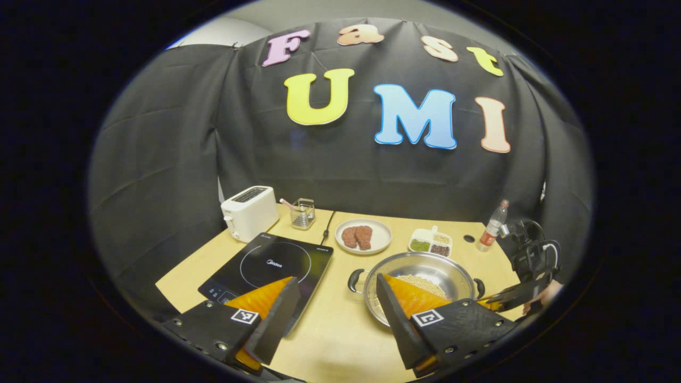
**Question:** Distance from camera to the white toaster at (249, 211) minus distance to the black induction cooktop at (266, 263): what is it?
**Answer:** 5.6 inches

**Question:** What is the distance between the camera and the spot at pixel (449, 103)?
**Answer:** 21.2 inches

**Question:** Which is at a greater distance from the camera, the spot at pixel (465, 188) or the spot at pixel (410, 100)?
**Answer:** the spot at pixel (465, 188)

